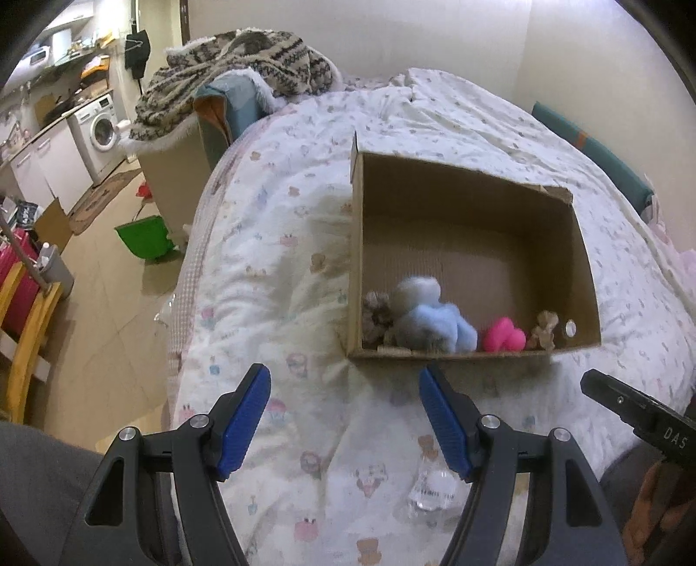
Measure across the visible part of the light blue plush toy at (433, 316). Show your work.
Actual size ≈ 5.9 cm
Edges: (429, 352), (437, 282)
Size in the image = √((437 − 429)² + (352 − 282)²) = 70 px
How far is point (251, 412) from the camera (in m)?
0.090
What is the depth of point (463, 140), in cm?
67.9
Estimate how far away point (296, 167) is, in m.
0.438
